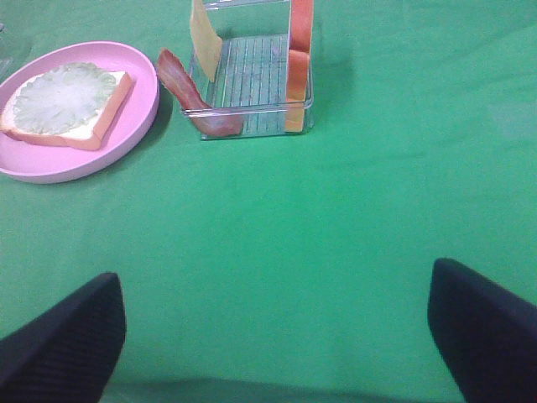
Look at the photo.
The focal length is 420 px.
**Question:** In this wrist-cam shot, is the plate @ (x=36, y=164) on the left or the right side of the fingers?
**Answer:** left

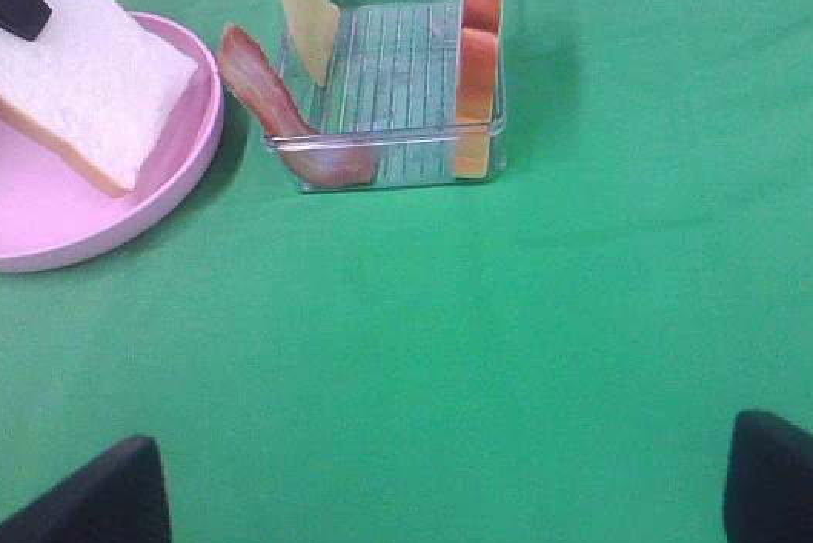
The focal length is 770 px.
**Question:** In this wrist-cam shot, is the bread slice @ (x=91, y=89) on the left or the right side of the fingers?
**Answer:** left

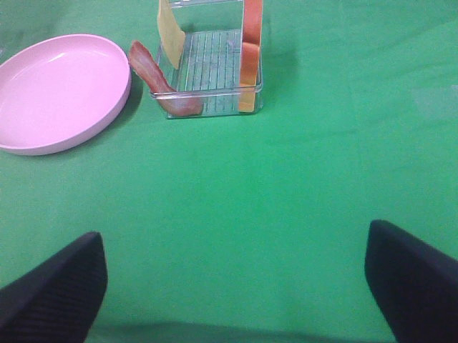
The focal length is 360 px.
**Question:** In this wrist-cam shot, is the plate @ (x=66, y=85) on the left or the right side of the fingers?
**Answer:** left

